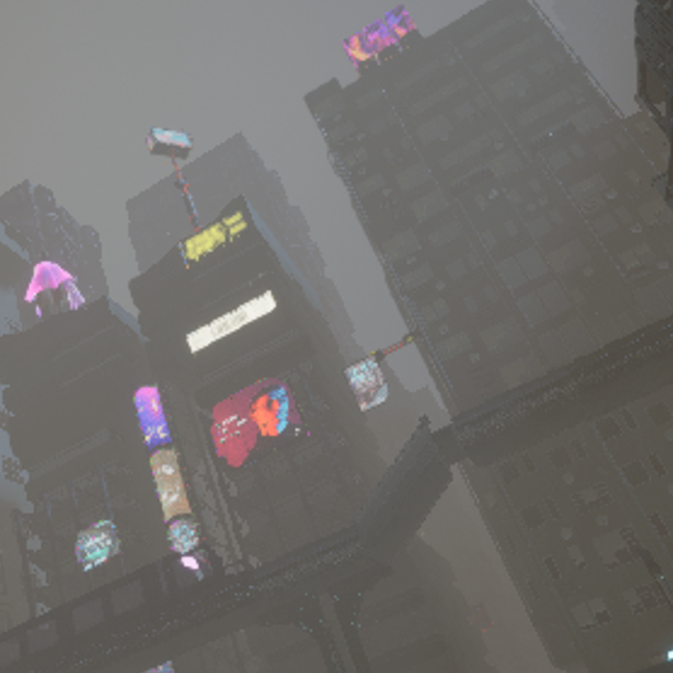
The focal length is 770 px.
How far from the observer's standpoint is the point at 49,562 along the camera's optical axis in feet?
186

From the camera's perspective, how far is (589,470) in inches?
1860

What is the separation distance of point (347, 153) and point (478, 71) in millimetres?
11517

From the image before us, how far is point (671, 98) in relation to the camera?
29678 millimetres

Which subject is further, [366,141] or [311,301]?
[311,301]

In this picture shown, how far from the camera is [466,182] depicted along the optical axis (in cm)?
5854

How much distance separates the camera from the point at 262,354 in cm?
5684

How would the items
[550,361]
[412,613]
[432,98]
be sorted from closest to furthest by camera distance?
1. [412,613]
2. [550,361]
3. [432,98]

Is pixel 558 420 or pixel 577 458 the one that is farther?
pixel 577 458

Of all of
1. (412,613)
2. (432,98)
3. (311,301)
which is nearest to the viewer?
(412,613)

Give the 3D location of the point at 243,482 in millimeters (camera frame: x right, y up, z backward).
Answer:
(-6946, -10654, -54741)

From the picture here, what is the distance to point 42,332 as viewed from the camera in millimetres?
65426

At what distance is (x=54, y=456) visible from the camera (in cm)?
6109

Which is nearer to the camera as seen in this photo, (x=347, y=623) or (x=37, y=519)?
(x=347, y=623)

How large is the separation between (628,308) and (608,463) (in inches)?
414

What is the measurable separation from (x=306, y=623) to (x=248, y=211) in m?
34.5

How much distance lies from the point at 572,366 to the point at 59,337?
43415 millimetres

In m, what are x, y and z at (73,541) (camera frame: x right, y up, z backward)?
(-20.46, -15.86, -56.78)

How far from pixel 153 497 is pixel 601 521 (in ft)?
111

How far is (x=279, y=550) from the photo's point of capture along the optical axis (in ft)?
169

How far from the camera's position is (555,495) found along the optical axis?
45.7 m

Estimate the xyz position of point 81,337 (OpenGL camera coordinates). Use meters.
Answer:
(-22.31, -0.18, -64.91)

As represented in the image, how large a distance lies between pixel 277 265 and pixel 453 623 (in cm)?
3027
